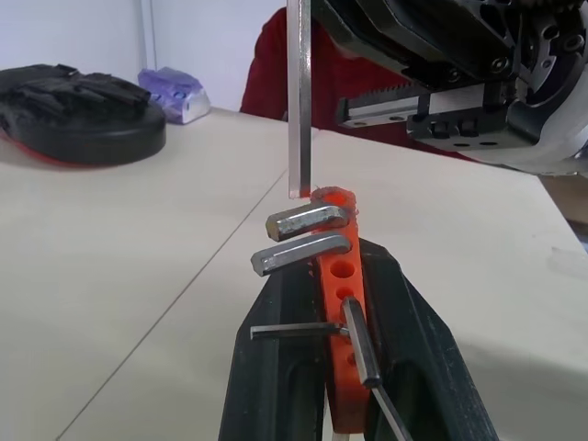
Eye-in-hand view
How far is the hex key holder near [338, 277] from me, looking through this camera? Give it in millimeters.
74 mm

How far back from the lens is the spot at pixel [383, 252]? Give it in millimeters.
81 mm

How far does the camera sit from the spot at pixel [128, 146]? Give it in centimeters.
46.7 cm

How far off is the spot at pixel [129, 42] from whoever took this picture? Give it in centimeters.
90.3 cm

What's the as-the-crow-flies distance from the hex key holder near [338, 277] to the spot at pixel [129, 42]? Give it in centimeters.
104.0 cm

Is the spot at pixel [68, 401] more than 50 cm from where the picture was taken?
no

